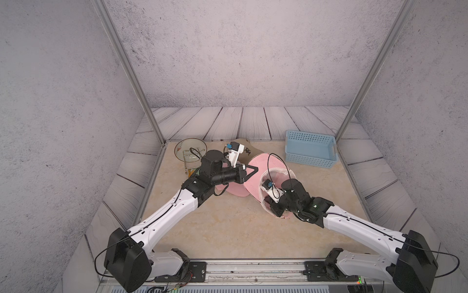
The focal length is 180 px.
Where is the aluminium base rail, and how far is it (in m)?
(196, 276), 0.732 m
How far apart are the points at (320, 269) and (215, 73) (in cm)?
100.3
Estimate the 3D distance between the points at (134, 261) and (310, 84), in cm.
102.8
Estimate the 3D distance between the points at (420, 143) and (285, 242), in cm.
65.7
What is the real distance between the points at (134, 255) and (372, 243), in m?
0.558
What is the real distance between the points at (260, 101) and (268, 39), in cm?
31.5
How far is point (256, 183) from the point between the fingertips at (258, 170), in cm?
5.2
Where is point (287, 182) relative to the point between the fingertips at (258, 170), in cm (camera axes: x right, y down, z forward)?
9.7, 3.6, -6.5
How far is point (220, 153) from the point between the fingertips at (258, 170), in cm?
18.5
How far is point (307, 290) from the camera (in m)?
0.708
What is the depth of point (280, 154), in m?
1.151
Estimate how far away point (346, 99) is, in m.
1.043
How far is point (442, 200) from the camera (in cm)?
61.9
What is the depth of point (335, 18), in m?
0.760
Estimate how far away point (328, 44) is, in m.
0.833
